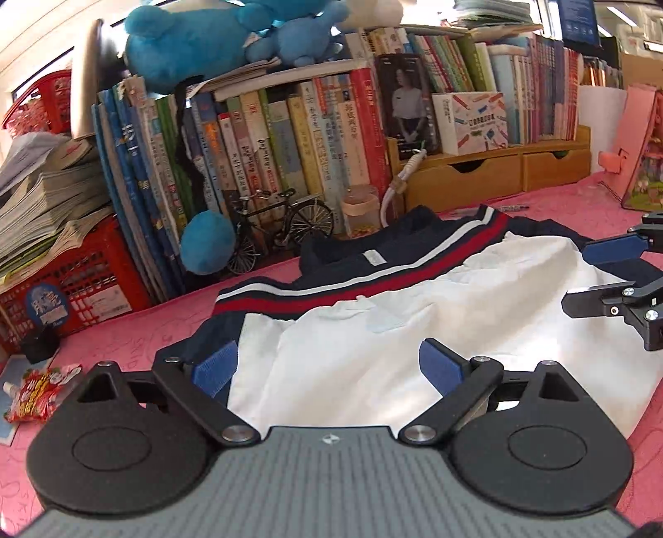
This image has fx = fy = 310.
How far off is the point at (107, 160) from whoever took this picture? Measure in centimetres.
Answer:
28.0cm
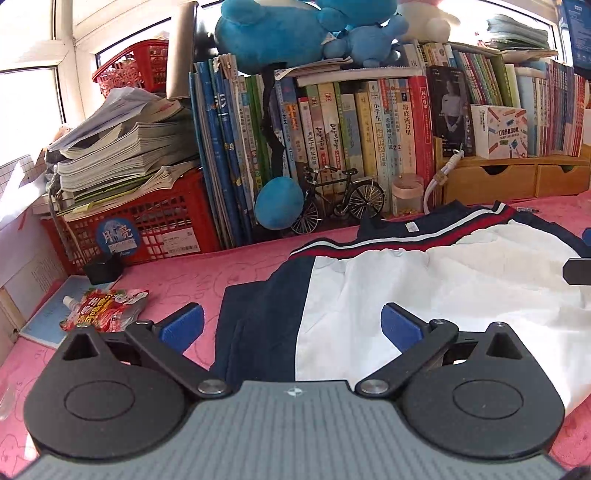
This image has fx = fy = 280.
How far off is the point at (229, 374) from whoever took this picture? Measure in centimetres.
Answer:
18.5cm
